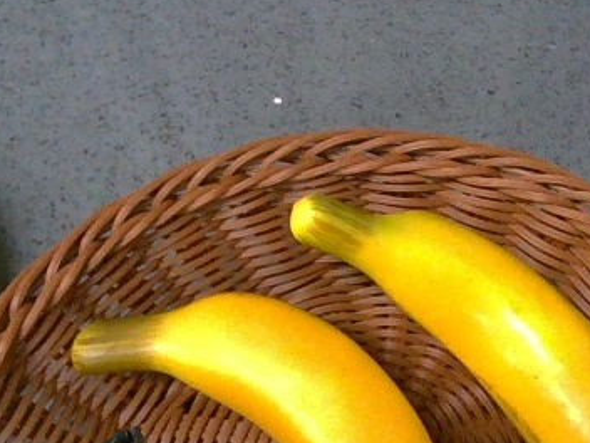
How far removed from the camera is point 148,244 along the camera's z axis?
0.732 ft

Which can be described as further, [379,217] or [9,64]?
[9,64]

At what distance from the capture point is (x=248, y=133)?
12.61 inches

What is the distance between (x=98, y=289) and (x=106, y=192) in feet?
0.320

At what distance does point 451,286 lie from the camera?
0.206m

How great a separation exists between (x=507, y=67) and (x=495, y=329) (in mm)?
179

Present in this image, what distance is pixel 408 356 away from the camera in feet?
0.791

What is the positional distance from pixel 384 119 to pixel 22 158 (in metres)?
0.169

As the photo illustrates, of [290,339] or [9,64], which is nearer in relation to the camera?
[290,339]

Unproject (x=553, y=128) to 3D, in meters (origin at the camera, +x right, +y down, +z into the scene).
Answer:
(0.121, -0.043, 0.309)

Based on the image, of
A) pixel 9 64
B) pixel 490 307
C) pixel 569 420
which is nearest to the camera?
pixel 569 420

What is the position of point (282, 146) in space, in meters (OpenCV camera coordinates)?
(-0.004, -0.024, 0.224)

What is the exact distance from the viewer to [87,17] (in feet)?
1.236

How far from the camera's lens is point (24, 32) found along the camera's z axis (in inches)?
14.66

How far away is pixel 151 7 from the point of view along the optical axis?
37.8 centimetres

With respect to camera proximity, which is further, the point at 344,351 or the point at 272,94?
the point at 272,94

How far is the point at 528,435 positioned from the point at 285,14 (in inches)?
10.15

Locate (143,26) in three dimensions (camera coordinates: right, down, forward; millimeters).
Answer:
(-79, -102, 370)

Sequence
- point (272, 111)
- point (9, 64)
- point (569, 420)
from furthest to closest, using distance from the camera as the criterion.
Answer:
point (9, 64) > point (272, 111) > point (569, 420)

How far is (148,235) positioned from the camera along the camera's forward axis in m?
0.222

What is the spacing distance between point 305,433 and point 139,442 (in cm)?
10.1

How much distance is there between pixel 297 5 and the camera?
14.63 inches

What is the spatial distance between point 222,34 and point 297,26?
0.039 m
